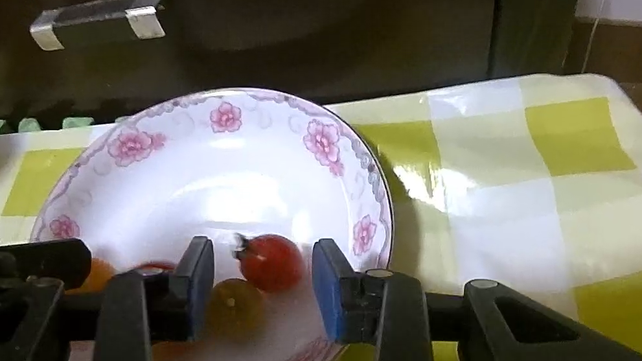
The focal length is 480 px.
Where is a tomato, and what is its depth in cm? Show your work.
Location: (269, 259)
Edge pixels: (269, 234), (269, 292)
Apparent size = 292 − 234 = 58 px
Physical size ≈ 2.7 cm
Depth = focal length × physical size / apparent size = 480 × 2.7 / 58 = 22.3 cm
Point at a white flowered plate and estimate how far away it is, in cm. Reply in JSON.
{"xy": [218, 166], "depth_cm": 27.8}
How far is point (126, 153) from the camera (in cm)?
28.2
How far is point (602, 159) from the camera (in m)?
0.22
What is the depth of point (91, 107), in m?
0.34
